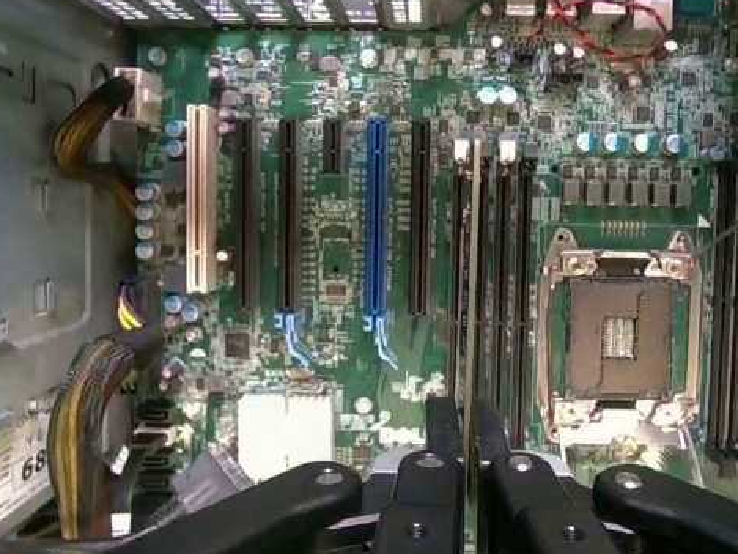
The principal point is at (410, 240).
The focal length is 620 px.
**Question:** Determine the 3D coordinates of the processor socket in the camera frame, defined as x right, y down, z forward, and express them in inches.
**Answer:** (4.0, 1.8, 11.5)

